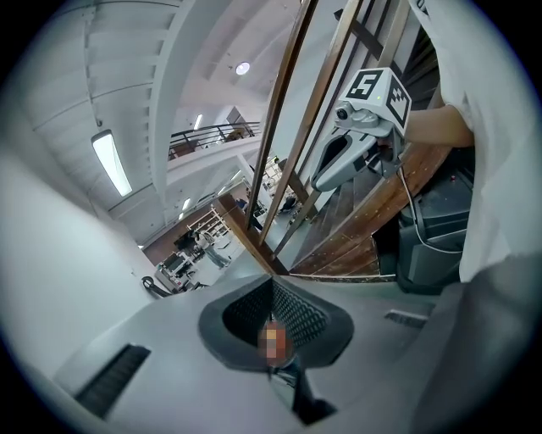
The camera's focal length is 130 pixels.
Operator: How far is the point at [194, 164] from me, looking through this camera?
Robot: 2.800 m.
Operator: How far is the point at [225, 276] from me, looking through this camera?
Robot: 2.612 m.
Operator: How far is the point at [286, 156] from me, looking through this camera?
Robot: 2.040 m.
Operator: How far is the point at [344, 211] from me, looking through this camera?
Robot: 0.964 m.
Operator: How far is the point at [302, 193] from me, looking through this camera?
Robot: 2.243 m.
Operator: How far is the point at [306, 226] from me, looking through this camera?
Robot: 2.495 m.
